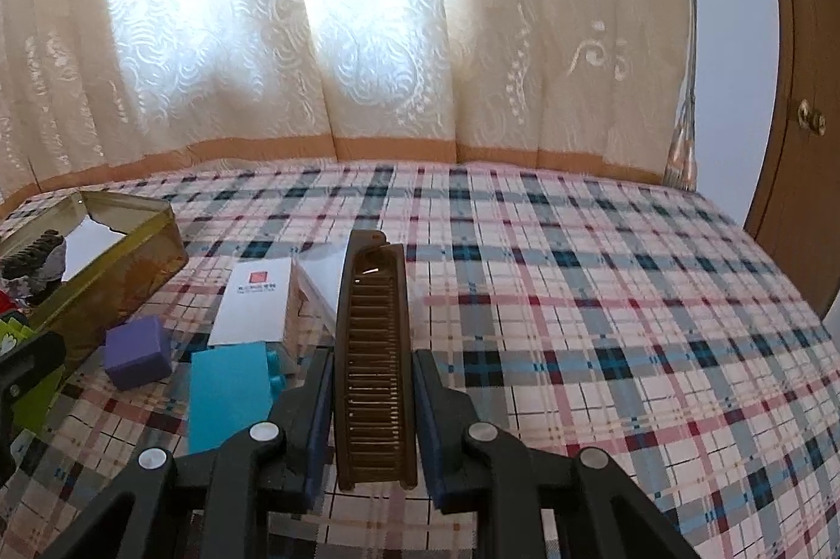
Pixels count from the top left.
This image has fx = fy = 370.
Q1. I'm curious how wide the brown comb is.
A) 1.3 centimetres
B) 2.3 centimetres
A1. B) 2.3 centimetres

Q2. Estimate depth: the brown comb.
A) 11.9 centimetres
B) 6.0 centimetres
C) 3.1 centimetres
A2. A) 11.9 centimetres

